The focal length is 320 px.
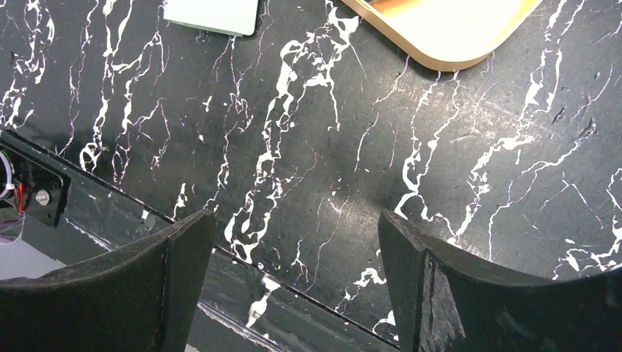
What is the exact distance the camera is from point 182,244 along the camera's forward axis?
110 mm

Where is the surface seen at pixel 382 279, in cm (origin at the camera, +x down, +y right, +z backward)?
(8.9, 6.3, -28.4)

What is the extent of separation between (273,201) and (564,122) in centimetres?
24.4

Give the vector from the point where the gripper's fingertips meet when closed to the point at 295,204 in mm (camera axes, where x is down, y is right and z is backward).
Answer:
(6, -7, -151)

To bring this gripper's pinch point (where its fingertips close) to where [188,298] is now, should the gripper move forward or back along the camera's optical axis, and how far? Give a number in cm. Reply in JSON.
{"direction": "back", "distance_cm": 3.4}

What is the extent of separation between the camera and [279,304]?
0.317 metres

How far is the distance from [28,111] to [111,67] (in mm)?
141

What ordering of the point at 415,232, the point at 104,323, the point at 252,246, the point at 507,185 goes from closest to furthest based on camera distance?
1. the point at 104,323
2. the point at 415,232
3. the point at 507,185
4. the point at 252,246

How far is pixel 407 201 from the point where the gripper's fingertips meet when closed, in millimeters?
151

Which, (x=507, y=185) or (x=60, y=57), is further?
(x=60, y=57)

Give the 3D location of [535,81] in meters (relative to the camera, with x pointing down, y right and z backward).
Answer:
(-0.074, 0.167, -0.235)

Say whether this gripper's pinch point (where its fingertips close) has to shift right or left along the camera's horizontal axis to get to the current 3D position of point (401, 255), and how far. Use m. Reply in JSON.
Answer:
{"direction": "right", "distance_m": 0.039}

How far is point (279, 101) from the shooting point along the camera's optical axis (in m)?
0.294

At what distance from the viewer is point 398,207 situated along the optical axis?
27.3 cm

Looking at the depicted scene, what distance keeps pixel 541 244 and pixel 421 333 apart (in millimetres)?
211

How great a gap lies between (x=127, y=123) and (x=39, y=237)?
0.211 m

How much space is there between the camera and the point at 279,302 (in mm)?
317

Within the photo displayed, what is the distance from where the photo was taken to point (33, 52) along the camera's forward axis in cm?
37.6

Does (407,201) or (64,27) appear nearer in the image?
(407,201)

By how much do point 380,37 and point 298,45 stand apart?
0.072 metres

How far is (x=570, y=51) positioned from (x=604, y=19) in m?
0.026

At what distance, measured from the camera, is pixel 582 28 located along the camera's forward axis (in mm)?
224

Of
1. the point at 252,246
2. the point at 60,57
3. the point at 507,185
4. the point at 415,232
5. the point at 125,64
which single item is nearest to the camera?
the point at 415,232

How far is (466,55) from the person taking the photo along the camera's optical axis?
0.243 metres

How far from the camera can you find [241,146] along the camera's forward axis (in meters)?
0.310

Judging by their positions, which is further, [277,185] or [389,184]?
[277,185]

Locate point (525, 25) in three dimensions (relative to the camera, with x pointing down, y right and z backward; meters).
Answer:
(-0.114, 0.159, -0.234)
